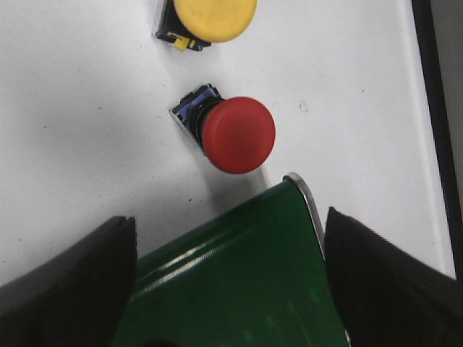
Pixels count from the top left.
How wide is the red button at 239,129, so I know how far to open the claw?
Roughly 1.5 inches

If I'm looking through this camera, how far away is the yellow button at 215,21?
Roughly 6.2 inches

